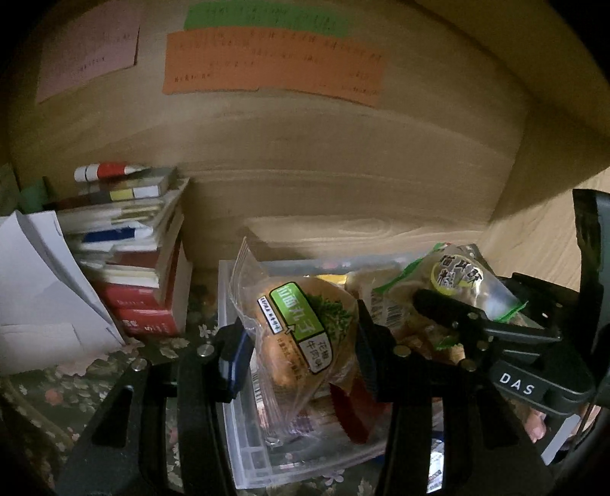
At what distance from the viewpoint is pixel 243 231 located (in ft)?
0.850

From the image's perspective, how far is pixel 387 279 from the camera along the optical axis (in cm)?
18.3

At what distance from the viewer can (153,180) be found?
0.163m

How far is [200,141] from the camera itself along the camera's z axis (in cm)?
18.4

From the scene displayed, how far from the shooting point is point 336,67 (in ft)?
0.544

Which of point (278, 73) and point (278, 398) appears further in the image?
point (278, 73)

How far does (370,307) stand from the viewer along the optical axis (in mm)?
174

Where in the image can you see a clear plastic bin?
(244,450)

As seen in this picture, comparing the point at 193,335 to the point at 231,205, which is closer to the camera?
the point at 193,335

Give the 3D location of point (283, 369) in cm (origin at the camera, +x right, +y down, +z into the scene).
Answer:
(-0.9, 4.7, 8.2)

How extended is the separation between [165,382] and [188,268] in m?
0.208

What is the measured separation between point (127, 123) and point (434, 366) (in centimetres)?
27.5

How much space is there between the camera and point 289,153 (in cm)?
21.6

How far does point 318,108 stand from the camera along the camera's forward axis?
190 millimetres

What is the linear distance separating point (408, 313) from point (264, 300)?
12.5 centimetres

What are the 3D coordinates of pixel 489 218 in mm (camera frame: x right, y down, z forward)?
(359, -57, 353)

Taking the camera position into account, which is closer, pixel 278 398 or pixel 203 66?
pixel 278 398

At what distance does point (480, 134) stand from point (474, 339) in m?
0.299
